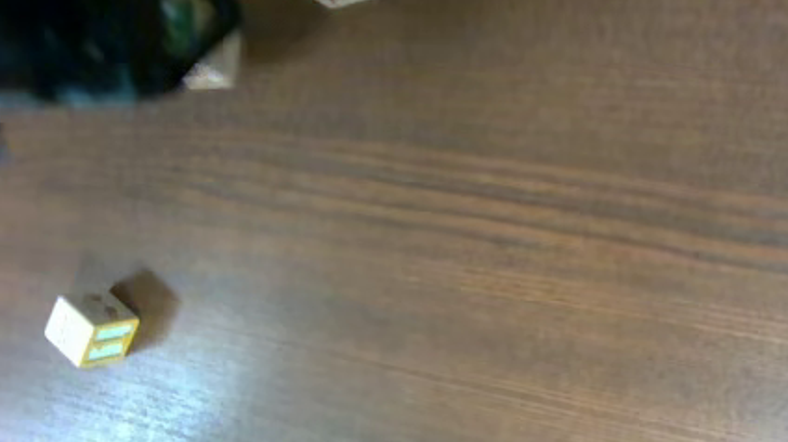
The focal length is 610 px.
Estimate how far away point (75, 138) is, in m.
0.36
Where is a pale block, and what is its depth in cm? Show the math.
Pixel: (91, 327)
Opposite edges: (75, 365), (106, 293)
Apparent span = √((106 - 75)² + (365 - 293)²) = 78 px
Real span ≈ 4.3 cm
Depth = focal length × real span / apparent span = 610 × 4.3 / 78 = 33.6 cm
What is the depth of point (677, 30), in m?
0.24
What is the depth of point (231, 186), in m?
0.32
